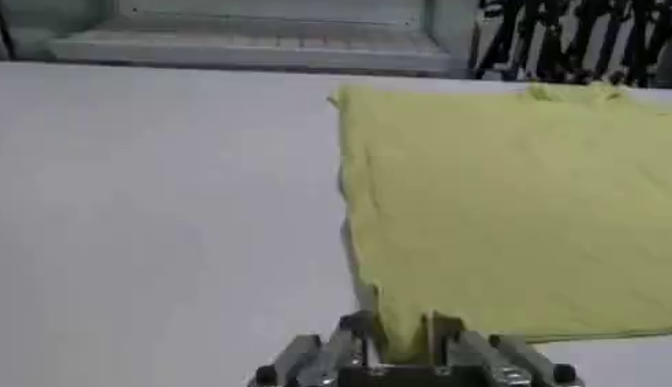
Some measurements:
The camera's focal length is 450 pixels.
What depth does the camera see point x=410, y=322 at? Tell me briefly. 8.8 inches.
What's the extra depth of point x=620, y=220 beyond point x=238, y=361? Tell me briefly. Just about 4.3 inches.
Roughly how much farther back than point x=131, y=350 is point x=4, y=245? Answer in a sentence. That's about 2.8 inches.
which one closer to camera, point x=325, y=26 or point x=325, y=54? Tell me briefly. Point x=325, y=54.
